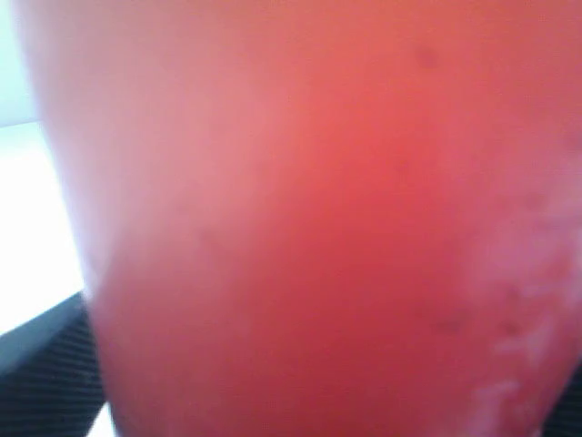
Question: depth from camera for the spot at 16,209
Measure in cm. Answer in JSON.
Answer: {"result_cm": 21.3}

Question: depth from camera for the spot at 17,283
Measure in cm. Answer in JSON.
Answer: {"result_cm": 17.2}

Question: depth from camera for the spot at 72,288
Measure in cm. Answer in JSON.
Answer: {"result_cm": 17.3}

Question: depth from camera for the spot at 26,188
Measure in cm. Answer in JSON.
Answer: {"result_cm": 23.0}

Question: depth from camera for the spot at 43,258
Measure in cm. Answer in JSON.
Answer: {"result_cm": 18.6}

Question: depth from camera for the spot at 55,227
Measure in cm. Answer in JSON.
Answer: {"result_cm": 20.5}

